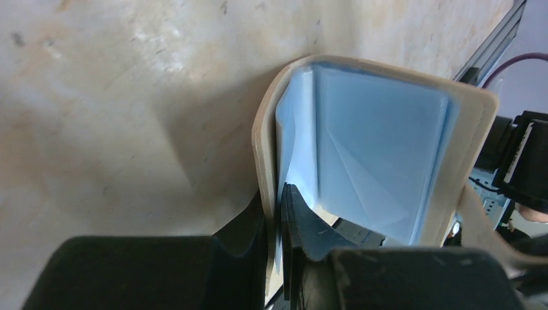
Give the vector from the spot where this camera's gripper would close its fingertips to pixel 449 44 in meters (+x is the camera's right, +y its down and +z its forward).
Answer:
(0.173, -0.131, 0.130)

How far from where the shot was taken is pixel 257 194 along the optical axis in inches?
5.01

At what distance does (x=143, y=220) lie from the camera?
108 mm

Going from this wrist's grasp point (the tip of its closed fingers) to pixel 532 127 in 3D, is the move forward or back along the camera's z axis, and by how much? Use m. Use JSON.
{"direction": "forward", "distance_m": 0.108}

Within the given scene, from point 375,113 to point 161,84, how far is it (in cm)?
9.2

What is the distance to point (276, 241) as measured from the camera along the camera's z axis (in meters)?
0.117

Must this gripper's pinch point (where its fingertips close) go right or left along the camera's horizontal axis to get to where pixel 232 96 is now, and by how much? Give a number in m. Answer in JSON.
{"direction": "left", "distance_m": 0.019}

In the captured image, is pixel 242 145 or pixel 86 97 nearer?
pixel 86 97

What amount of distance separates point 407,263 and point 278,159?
0.085 metres

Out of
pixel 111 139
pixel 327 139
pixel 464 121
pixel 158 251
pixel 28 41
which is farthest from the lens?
pixel 327 139

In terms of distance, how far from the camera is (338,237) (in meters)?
0.084

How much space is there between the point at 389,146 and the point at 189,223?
3.95 inches

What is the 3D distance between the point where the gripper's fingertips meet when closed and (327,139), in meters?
0.039

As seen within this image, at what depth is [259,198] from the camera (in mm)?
120

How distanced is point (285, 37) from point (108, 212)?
10.1cm

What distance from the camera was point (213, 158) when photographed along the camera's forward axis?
12.2cm

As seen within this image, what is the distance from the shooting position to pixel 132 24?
8.3cm

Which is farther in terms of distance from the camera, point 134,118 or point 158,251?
point 134,118

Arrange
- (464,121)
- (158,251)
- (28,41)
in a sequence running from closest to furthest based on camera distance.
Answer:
(158,251) → (28,41) → (464,121)

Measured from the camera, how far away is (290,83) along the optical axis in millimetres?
130

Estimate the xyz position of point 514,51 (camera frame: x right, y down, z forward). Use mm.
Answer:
(430, -189, 502)

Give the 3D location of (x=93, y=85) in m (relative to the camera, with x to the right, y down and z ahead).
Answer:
(-0.055, -0.020, 0.081)

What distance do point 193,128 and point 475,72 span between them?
0.392m

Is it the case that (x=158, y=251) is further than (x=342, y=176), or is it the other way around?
(x=342, y=176)

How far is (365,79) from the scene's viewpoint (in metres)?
0.127

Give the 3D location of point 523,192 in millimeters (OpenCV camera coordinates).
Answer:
(224, 35, 253)

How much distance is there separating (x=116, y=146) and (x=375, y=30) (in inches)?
6.38
